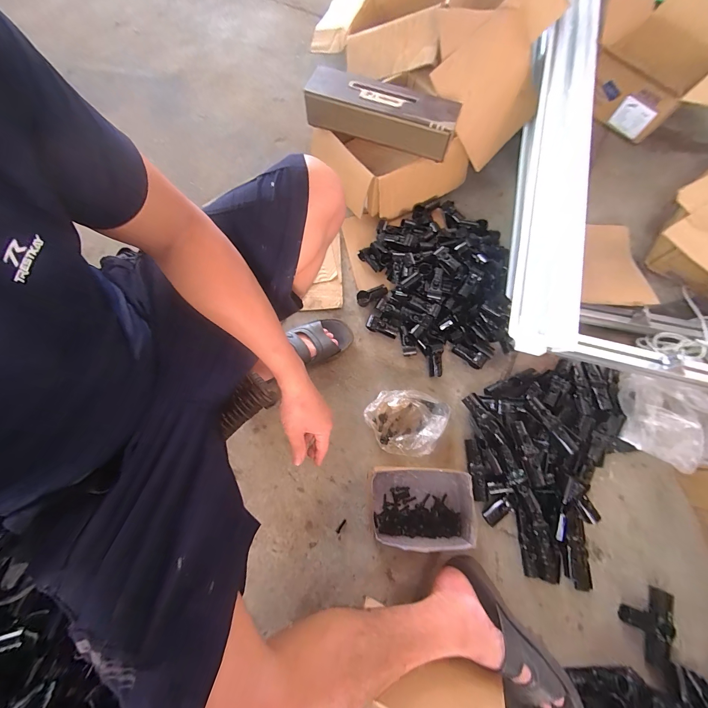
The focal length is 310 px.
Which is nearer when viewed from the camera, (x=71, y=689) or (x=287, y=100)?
(x=71, y=689)

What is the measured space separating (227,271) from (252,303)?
4.8 cm

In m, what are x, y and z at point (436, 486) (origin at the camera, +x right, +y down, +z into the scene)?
(0.181, 0.291, 0.688)

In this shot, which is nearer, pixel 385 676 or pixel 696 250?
pixel 385 676

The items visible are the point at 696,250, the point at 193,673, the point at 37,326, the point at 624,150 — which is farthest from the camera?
the point at 624,150

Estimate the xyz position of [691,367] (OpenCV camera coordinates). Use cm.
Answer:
(70.5, 2.7, 65.3)

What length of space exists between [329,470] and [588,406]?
627mm

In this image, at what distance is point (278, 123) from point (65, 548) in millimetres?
1249

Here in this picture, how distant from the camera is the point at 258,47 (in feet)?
4.06

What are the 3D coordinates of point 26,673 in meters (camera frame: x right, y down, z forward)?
(-0.598, 0.584, 0.571)

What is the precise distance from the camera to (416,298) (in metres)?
0.78

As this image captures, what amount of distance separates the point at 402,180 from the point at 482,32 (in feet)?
1.34

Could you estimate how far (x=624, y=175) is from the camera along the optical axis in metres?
1.01

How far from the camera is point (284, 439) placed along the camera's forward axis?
0.73 metres

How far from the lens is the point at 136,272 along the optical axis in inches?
18.00

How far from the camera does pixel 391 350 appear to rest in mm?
783

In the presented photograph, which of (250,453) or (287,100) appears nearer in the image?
(250,453)

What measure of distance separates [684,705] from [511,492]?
0.45 m

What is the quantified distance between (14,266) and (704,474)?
1.13 meters

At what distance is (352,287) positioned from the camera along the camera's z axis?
2.823 feet

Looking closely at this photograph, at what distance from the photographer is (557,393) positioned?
2.356ft

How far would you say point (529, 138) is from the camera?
86.7 centimetres

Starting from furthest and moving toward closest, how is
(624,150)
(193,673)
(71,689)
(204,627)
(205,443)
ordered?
(624,150) > (71,689) > (205,443) > (204,627) > (193,673)
